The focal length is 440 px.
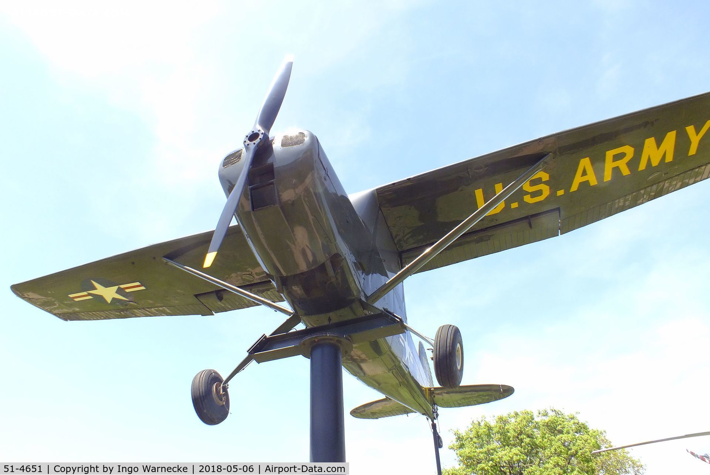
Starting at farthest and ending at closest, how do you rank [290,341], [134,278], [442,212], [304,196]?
[134,278]
[442,212]
[290,341]
[304,196]

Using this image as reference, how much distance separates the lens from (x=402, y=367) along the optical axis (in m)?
6.82

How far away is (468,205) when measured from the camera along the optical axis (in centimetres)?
612

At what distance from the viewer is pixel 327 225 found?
14.9 feet

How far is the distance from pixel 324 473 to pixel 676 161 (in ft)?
19.0

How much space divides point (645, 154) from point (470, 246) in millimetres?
2595

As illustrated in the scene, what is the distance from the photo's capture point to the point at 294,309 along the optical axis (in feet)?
17.0

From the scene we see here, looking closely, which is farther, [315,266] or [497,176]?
[497,176]

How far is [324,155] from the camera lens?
4672 mm

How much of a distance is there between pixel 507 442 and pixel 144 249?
26.2 m

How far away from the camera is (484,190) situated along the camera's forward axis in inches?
234

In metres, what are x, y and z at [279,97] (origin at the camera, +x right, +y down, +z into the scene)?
(-0.83, -1.52, 4.78)

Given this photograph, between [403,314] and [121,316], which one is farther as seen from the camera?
[121,316]

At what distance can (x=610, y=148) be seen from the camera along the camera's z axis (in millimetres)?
5539

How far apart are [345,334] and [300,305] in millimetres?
642

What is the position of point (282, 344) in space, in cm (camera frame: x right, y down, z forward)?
(-83, 123, 506)

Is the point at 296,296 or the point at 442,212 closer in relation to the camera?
the point at 296,296

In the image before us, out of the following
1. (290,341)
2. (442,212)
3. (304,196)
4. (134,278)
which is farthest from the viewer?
(134,278)

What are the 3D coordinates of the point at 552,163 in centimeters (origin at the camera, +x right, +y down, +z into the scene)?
(255, -96, 569)

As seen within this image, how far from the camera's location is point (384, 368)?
646 cm

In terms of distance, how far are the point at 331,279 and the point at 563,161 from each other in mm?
3385

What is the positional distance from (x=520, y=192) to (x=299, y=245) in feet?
11.1

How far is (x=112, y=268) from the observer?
7.10 meters
